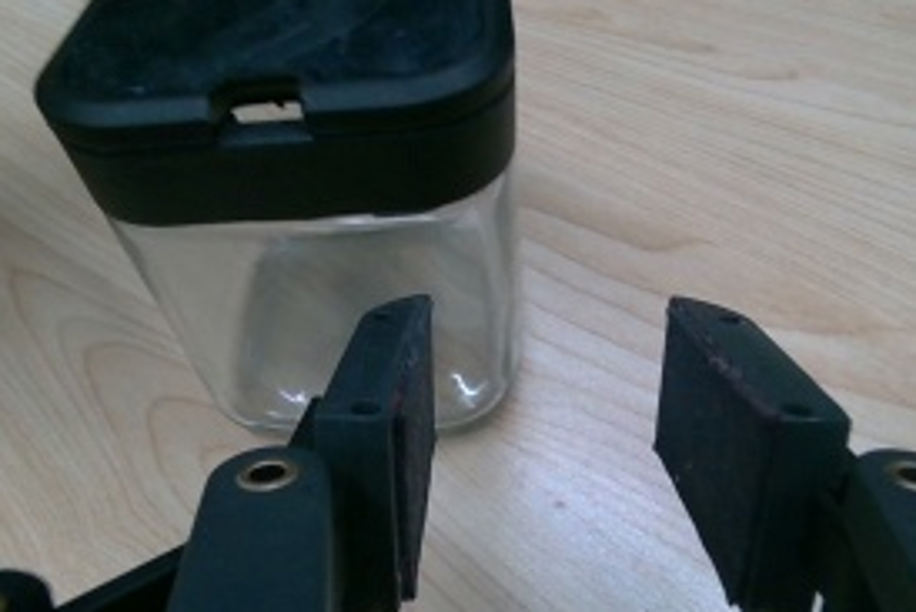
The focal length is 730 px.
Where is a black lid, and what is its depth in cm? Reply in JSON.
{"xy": [346, 21], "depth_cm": 10.9}
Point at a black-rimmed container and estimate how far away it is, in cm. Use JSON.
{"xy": [275, 95], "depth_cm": 10.1}
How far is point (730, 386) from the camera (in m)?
0.08
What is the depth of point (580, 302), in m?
0.19
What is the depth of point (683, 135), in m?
0.23
